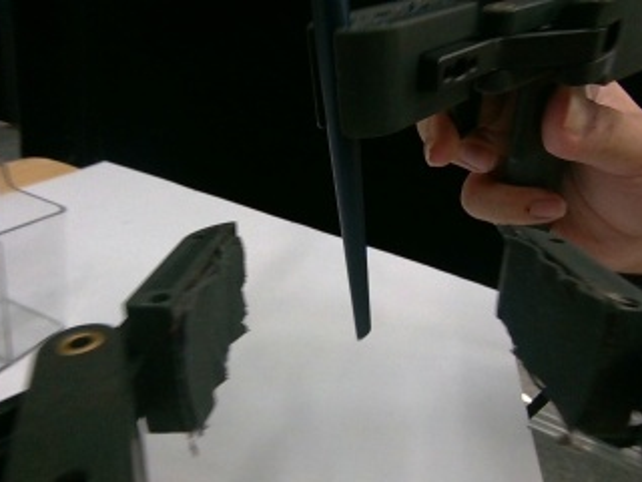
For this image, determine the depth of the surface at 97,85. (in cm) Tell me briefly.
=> Around 108.9cm.
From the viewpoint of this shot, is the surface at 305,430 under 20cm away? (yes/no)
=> no
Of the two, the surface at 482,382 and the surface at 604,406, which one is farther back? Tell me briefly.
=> It's the surface at 482,382.
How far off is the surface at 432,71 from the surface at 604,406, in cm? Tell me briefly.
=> They're about 7.5cm apart.
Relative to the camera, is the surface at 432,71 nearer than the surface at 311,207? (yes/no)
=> yes
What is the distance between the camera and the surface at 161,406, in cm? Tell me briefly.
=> 7.6cm.
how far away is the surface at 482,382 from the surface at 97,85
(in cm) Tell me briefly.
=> Around 112.8cm.
